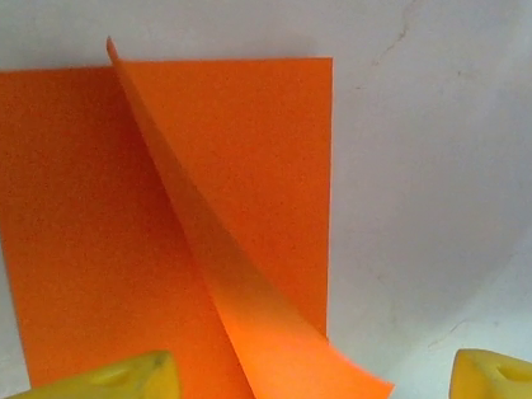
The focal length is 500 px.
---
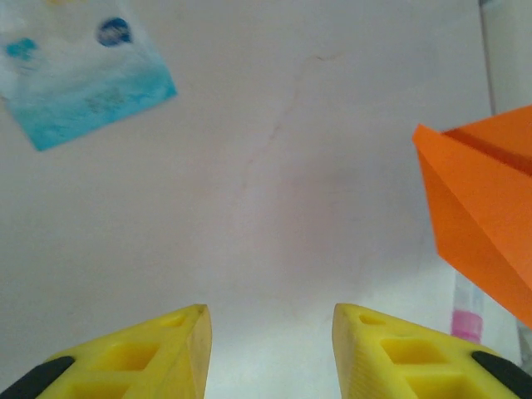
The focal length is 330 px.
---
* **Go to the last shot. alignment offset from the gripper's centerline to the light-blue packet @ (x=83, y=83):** left by 11 cm, up by 5 cm
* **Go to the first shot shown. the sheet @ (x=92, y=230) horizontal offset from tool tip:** left by 5 cm
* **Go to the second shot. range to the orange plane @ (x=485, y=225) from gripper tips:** 22 cm
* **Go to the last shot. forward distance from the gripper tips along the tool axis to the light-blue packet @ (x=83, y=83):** 13 cm
